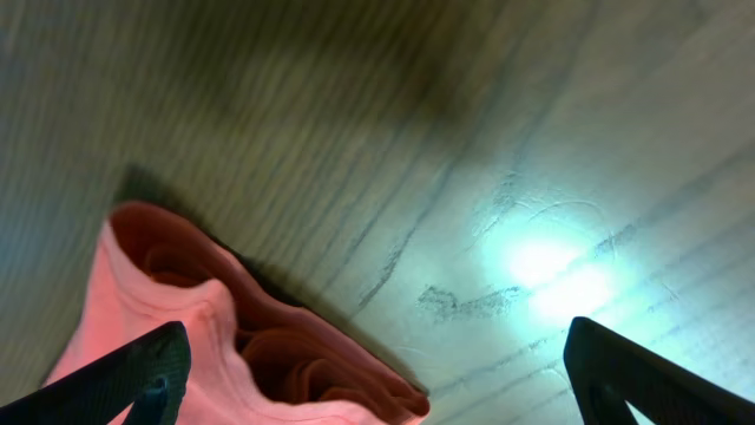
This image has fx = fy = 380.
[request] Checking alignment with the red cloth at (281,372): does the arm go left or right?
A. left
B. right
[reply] A
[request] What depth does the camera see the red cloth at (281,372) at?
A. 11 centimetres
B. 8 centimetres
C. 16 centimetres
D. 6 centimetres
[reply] C
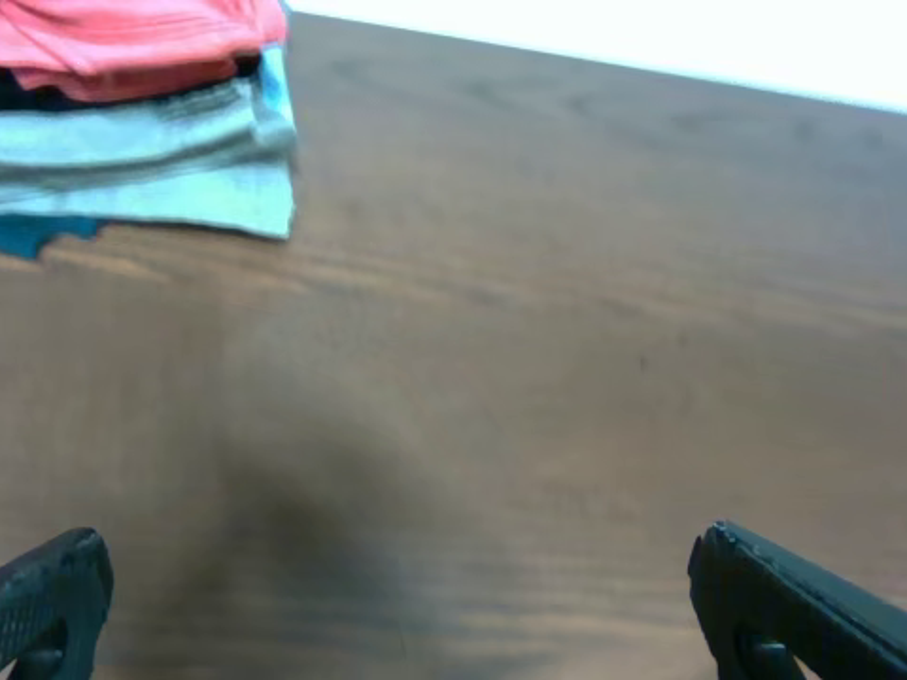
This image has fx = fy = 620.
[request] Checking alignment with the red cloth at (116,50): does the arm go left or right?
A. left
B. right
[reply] A
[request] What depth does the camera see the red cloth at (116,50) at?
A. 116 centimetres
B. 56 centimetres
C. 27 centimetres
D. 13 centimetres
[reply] C
